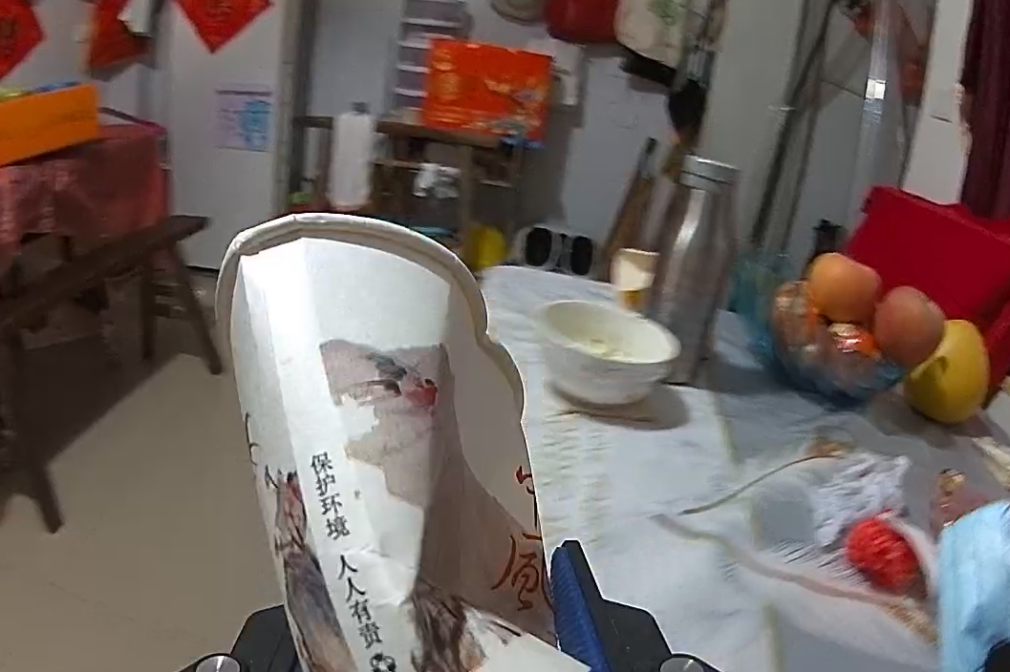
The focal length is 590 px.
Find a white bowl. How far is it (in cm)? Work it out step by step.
Location: (586, 363)
Edges: (538, 330), (661, 378)
Size in the image = √((661 - 538)² + (378 - 330)²) = 132 px
True size ≈ 10.0 cm
Depth = focal length · true size / size in the image = 590 · 10.0 / 132 = 44.7 cm
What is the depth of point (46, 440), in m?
1.338
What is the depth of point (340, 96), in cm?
216.3
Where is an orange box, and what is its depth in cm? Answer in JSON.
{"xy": [29, 125], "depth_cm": 91.6}
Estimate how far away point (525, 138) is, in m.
1.825
